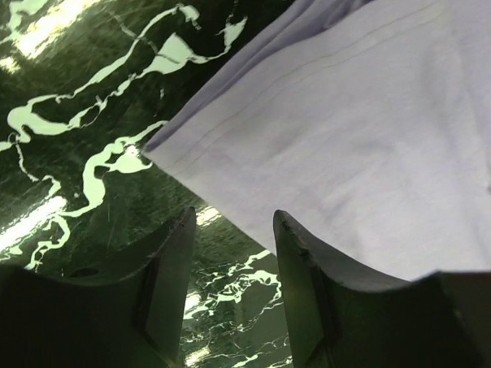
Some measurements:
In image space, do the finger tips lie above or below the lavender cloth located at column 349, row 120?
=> below
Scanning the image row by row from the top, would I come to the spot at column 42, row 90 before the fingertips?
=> yes
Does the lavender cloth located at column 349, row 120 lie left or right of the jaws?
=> right
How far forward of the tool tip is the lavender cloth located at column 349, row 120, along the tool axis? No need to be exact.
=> 5 centimeters
